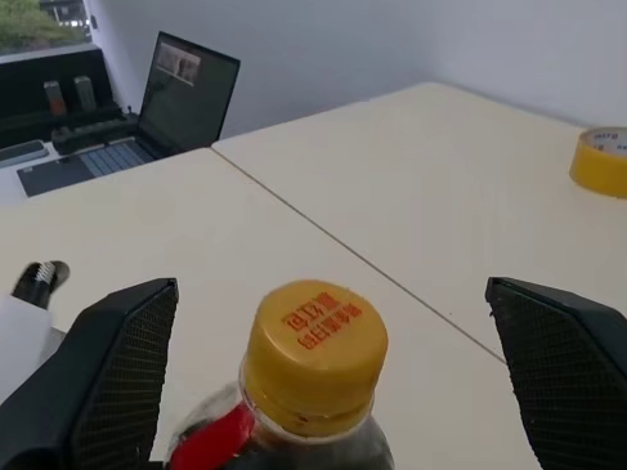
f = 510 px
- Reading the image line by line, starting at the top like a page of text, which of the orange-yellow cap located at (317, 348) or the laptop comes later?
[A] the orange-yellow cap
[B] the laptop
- [A] the orange-yellow cap
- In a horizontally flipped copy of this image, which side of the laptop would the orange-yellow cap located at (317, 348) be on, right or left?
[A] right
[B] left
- [B] left
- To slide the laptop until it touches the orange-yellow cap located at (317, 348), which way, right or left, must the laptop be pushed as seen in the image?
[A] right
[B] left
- [A] right
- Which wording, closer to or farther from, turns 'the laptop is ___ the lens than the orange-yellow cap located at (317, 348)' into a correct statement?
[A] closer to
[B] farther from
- [B] farther from
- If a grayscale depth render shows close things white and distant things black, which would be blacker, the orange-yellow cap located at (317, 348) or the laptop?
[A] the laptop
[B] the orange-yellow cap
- [A] the laptop
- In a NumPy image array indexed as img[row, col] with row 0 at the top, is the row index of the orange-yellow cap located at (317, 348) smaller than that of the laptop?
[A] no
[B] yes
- [A] no
